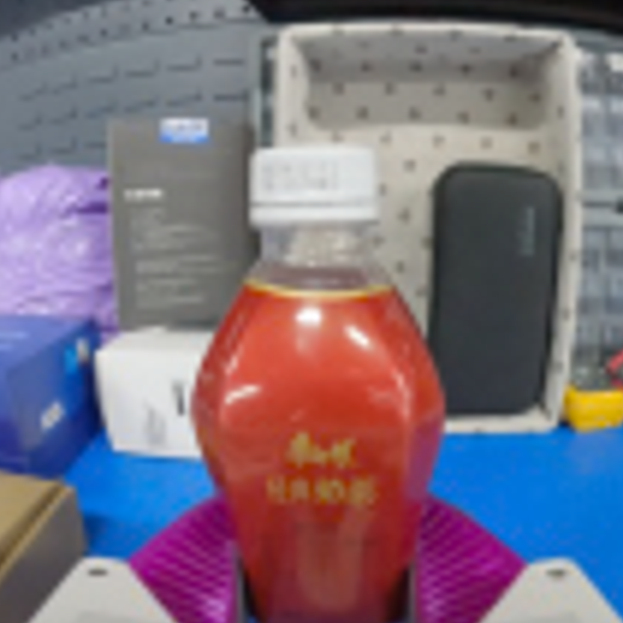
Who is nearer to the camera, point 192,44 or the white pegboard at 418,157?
That would be the white pegboard at 418,157.
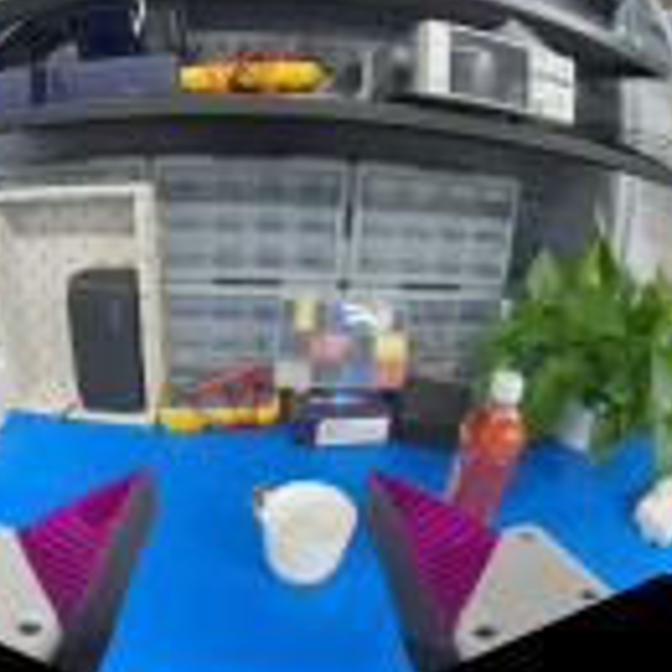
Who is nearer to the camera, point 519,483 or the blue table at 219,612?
That would be the blue table at 219,612.
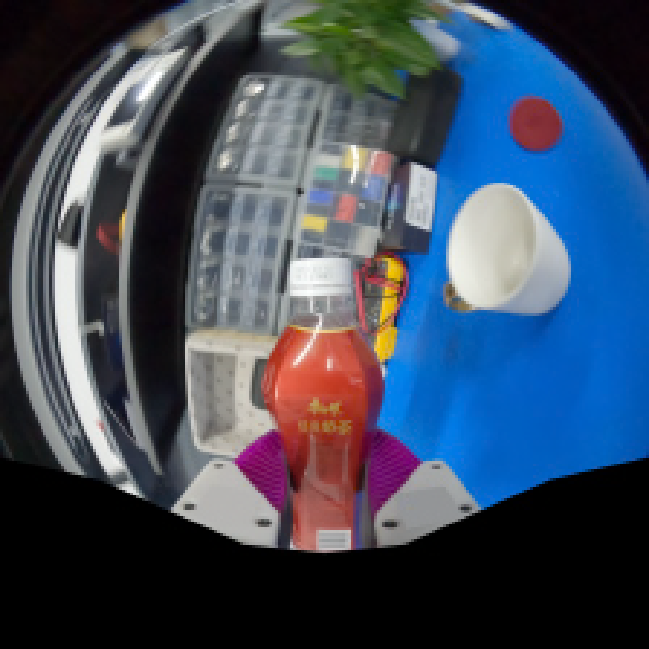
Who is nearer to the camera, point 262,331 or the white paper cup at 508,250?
That would be the white paper cup at 508,250.
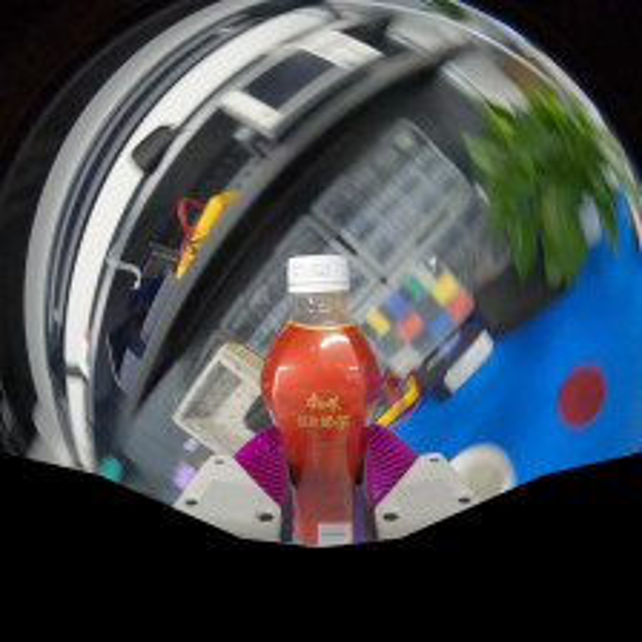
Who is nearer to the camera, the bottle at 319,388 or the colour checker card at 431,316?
That would be the bottle.
